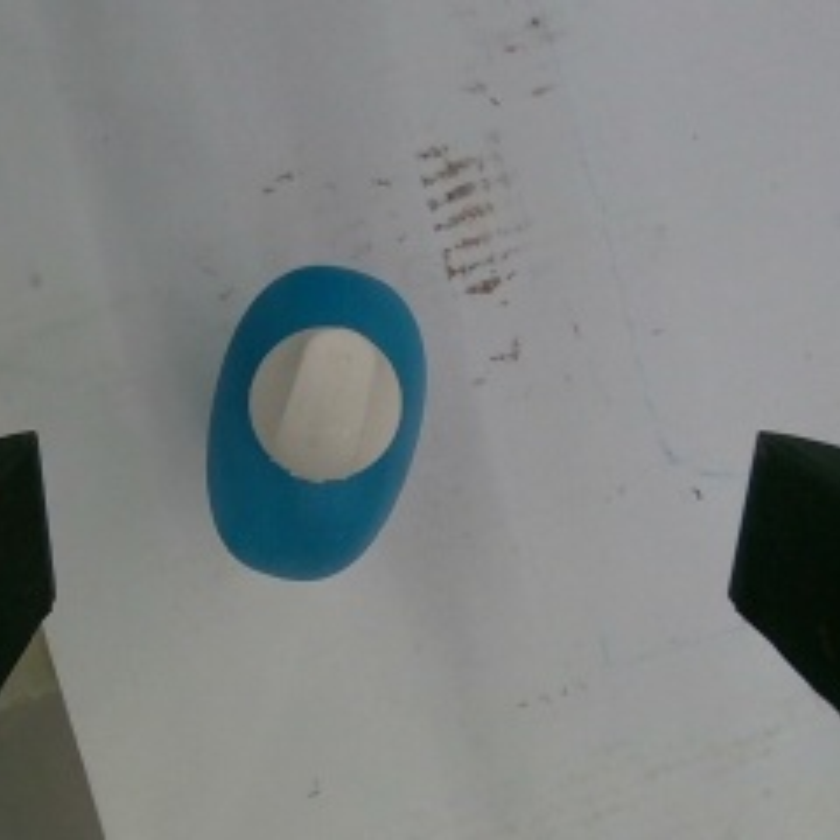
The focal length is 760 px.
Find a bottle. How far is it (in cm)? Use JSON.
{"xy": [316, 502], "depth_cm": 18.2}
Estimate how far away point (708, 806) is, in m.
0.364
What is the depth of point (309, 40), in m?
0.349
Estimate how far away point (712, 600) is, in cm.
36.3
